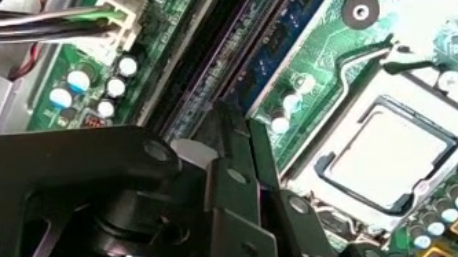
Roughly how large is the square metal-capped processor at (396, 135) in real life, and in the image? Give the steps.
Physical size ≈ 5.5 cm
Endpoints: (336, 208), (436, 88)
Size in pixels = √((436 − 336)² + (208 − 88)²) = 156 px
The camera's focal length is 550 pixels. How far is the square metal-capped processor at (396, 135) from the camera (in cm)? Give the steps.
Depth = focal length × physical size / size in pixels = 550 × 5.5 / 156 = 19.4 cm
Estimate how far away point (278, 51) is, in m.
0.18
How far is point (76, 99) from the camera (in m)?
0.20
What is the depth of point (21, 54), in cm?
20.3
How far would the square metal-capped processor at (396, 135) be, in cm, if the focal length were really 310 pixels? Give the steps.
Depth = focal length × physical size / size in pixels = 310 × 5.5 / 156 = 10.9 cm
